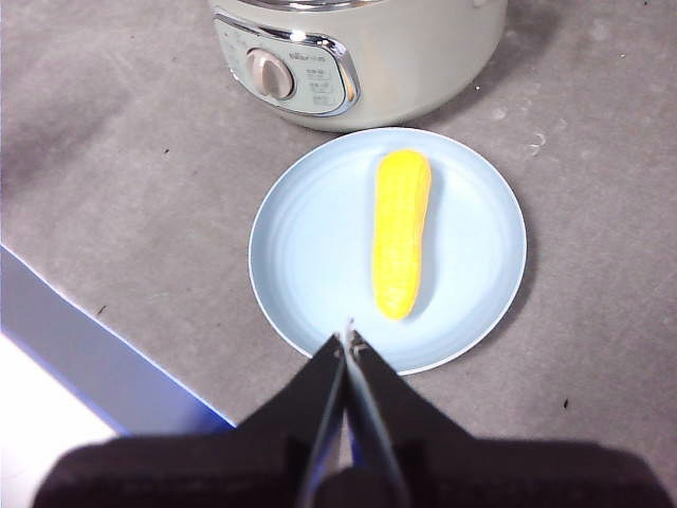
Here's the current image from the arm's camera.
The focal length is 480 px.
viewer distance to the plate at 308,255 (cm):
36.6
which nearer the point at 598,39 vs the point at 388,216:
point at 388,216
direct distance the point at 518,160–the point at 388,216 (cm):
12.7
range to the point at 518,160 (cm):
38.0
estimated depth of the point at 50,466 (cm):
34.5
